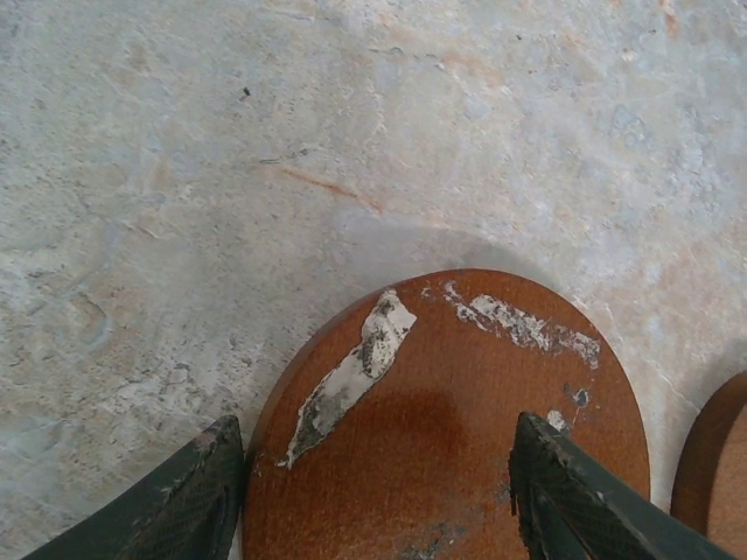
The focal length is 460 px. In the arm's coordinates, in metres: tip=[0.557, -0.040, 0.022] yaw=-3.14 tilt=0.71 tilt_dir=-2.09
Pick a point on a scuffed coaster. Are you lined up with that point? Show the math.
Scuffed coaster: pixel (455, 420)
Spot straight below the gripper: (376, 438)
Gap right in the image ~ 0.020 m
Gap up in the image ~ 0.002 m
Image right, in the arm's axes = (cos(yaw), sin(yaw)) = (cos(-3.14), sin(-3.14)) = (-1.000, -0.002)
Image up, in the arm's axes = (-sin(yaw), cos(yaw)) = (0.002, -1.000)
Move = gap right * image right + gap up * image up = 0.020 * (-1.000, -0.002) + 0.002 * (0.002, -1.000) = (-0.020, -0.002) m
Goal = tip + move = (0.557, -0.040) + (-0.020, -0.002) = (0.537, -0.042) m
Length of the move = sqrt((-0.020)**2 + (-0.002)**2) = 0.02010 m
Lined up (within 0.02 m)? 0.02010 >= 0.02, so no
